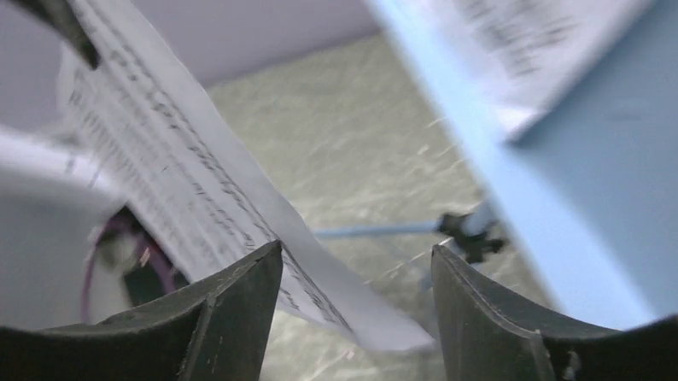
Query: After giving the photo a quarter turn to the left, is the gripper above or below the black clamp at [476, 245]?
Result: Below
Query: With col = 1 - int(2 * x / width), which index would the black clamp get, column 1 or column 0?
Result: Column 0
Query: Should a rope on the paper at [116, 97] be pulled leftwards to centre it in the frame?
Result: No
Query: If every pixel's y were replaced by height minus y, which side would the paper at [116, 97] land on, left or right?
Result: Left
